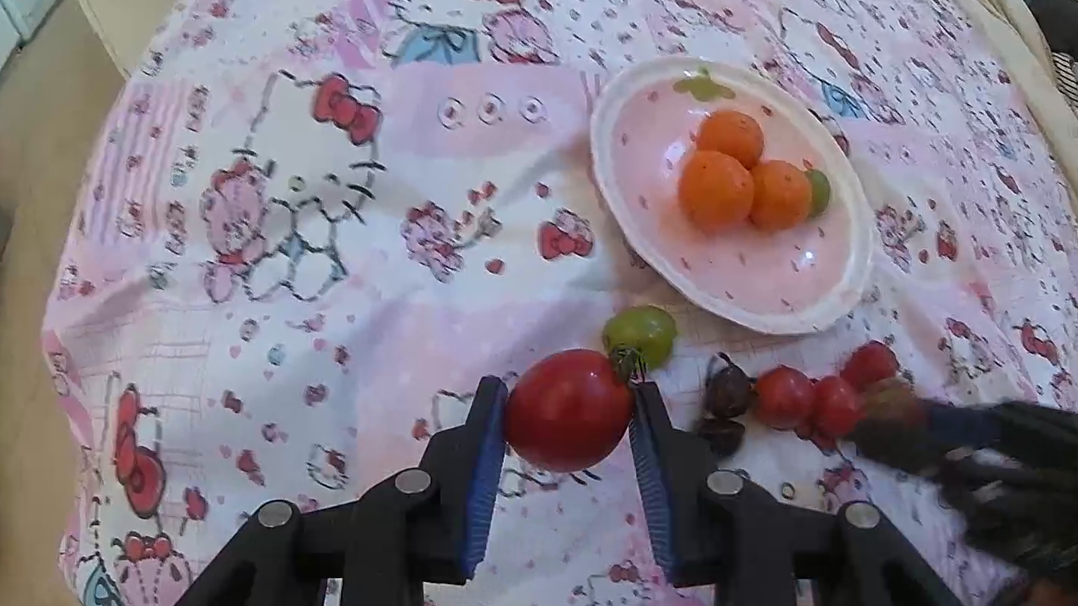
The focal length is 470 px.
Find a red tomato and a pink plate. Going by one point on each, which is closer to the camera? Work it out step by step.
Red tomato: at (569, 406), depth ≈ 10.2 cm
Pink plate: at (797, 279), depth ≈ 26.0 cm
Comparison: 10.2 < 26.0
Closer to the camera: red tomato
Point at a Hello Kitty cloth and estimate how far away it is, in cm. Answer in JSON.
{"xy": [337, 211], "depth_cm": 21.4}
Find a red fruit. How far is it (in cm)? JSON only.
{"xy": [784, 389], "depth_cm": 20.7}
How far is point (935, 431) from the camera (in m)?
0.123
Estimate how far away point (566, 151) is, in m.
0.248
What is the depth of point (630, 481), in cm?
19.1
